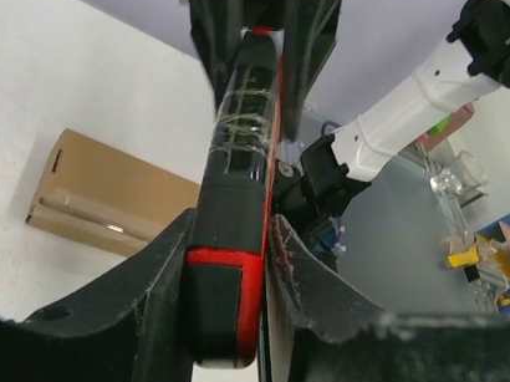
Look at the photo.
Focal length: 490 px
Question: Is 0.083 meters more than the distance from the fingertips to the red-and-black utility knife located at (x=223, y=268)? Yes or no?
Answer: Yes.

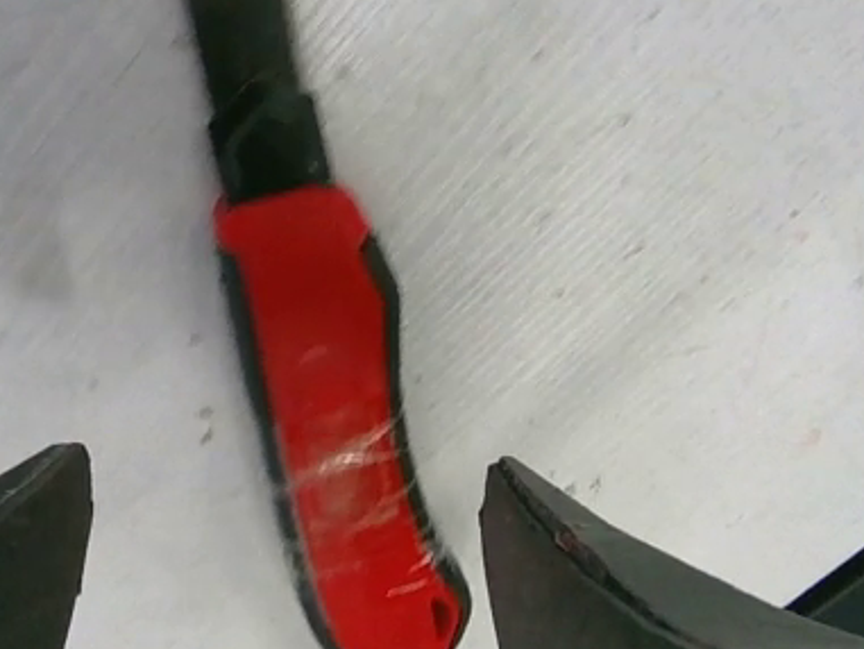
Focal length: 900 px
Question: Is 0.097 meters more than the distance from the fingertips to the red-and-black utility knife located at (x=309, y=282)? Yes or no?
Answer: Yes.

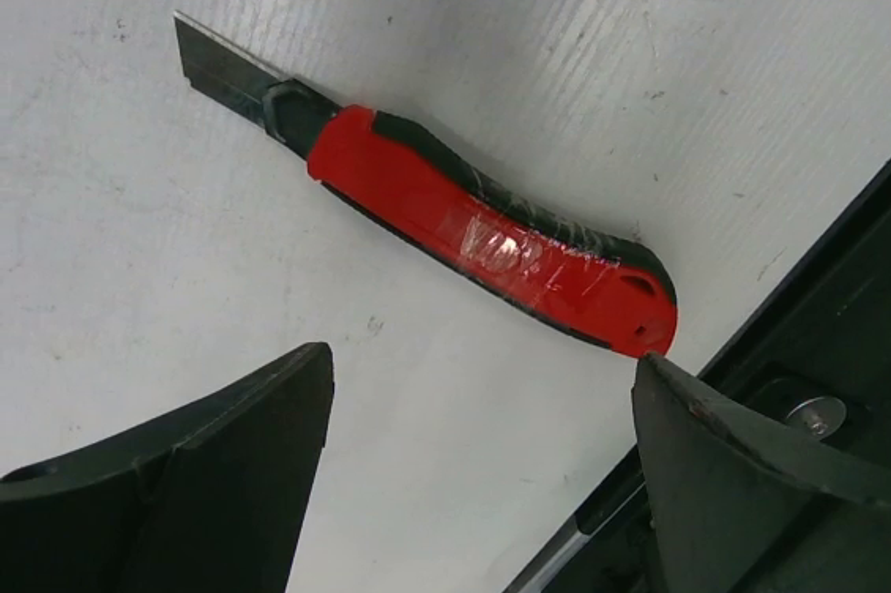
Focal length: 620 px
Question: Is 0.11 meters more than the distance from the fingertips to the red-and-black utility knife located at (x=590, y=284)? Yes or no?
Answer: Yes.

